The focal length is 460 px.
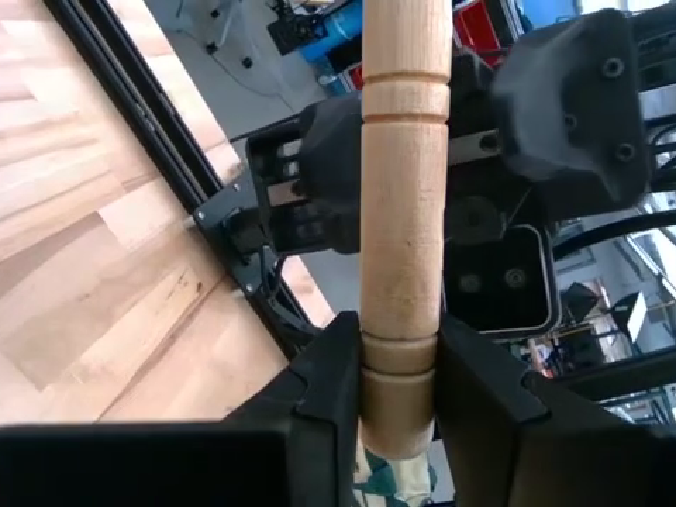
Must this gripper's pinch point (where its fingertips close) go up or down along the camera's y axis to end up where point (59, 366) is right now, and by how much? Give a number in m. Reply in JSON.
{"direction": "down", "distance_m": 0.068}

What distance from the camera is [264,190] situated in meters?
0.206

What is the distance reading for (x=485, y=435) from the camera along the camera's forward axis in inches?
2.66

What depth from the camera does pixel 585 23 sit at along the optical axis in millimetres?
128

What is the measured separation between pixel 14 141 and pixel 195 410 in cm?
29.1

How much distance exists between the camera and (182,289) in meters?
0.504

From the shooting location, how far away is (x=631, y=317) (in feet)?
15.310

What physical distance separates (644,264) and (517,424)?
5.917 metres

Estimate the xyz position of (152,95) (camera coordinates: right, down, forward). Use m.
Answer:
(-0.223, -0.192, 0.558)

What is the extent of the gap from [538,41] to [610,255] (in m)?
5.891

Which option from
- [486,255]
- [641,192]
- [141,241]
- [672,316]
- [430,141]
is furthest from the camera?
[672,316]

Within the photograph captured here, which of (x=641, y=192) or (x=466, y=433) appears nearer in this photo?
(x=466, y=433)

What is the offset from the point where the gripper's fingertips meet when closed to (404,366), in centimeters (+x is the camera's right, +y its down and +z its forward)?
(-0.1, 0.3, -1.8)

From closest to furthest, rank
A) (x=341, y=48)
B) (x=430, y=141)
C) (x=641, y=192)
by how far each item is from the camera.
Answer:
(x=430, y=141)
(x=641, y=192)
(x=341, y=48)

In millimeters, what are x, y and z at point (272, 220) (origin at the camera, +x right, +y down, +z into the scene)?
(-29, -15, 208)

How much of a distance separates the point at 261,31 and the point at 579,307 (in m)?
4.447

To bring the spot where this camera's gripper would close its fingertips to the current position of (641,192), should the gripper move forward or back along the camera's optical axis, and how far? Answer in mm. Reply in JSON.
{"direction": "forward", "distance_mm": 24}

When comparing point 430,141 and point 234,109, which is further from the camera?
point 234,109

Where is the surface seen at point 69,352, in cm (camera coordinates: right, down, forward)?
(-21.3, 7.9, 36.7)

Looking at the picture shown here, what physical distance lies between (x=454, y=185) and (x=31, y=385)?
333mm

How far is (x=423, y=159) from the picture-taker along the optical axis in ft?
0.277

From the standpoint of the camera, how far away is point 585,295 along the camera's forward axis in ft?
16.932

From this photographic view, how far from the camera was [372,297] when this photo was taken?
0.298ft

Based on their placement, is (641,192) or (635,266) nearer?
(641,192)

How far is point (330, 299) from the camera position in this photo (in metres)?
2.828

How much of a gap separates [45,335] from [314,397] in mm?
367

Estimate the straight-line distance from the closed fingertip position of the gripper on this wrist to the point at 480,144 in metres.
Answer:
0.090
